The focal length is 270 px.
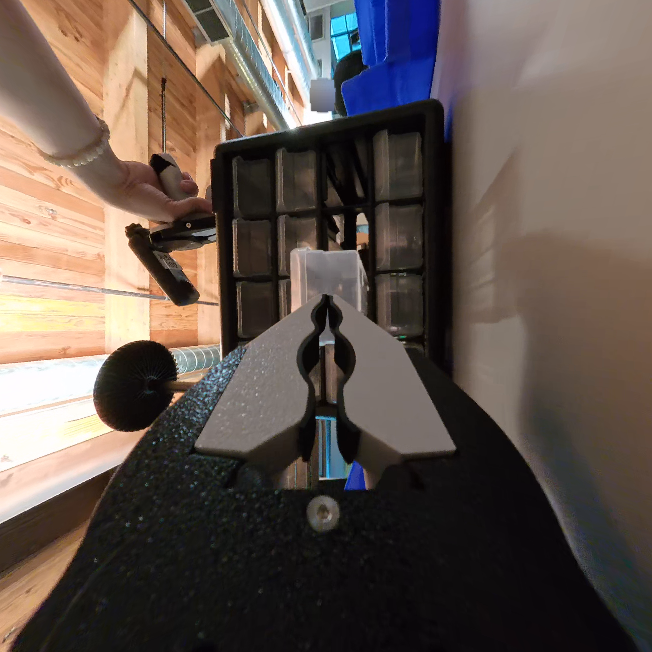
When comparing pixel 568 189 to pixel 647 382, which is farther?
pixel 568 189

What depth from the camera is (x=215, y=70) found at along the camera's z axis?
3698 mm

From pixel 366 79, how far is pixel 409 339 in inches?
11.73

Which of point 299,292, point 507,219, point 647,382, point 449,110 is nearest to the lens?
point 647,382

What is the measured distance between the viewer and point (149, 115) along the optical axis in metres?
2.999

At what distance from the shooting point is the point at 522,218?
9.2 cm

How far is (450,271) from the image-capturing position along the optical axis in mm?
218

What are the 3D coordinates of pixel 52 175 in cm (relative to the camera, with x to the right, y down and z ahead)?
(-219.9, -120.9, 219.7)

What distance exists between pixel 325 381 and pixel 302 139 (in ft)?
0.721

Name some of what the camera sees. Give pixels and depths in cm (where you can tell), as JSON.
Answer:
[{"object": "clear plastic drawer", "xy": [326, 273]}, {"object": "black plastic drawer cabinet", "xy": [224, 247], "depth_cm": 26.8}]

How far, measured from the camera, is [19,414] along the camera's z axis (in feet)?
5.209

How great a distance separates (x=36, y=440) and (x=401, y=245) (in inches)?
95.52

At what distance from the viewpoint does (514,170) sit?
97 mm

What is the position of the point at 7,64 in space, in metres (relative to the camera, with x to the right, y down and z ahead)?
(-0.238, -0.195, 0.204)

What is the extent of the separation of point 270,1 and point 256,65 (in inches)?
83.23

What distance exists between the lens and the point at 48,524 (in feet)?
6.995

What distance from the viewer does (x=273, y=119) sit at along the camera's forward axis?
4.509 m

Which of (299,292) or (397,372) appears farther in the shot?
(299,292)
